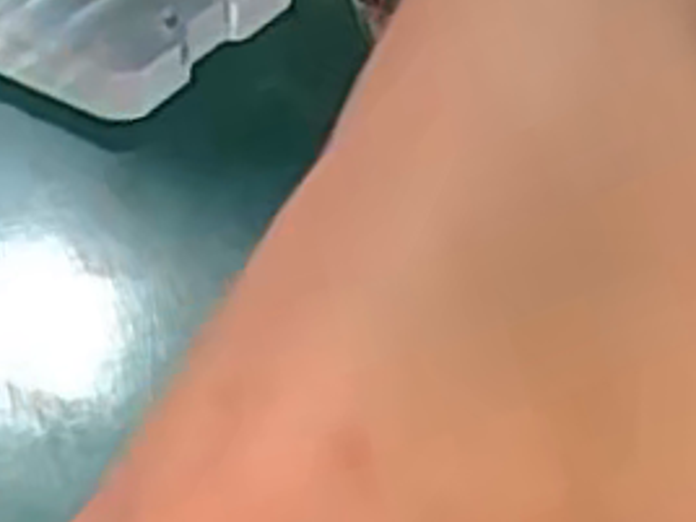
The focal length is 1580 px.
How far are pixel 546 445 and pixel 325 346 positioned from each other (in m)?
0.019

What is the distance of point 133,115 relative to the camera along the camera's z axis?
341 millimetres

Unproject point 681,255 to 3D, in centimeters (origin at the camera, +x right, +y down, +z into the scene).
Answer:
(2.8, 0.0, 14.3)

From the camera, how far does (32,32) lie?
1.163ft

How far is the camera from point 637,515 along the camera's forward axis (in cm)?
13.4

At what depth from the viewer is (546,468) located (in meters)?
0.132

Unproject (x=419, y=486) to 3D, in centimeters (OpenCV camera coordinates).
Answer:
(0.5, 1.7, 12.3)

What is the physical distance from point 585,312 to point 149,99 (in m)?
0.217

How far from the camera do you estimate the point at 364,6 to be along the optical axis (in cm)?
24.9

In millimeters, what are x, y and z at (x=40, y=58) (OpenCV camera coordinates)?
(-69, -46, 353)

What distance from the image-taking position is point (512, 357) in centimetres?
13.4

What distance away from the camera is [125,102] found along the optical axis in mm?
339

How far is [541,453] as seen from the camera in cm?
13.2

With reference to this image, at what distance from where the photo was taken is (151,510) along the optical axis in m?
0.126
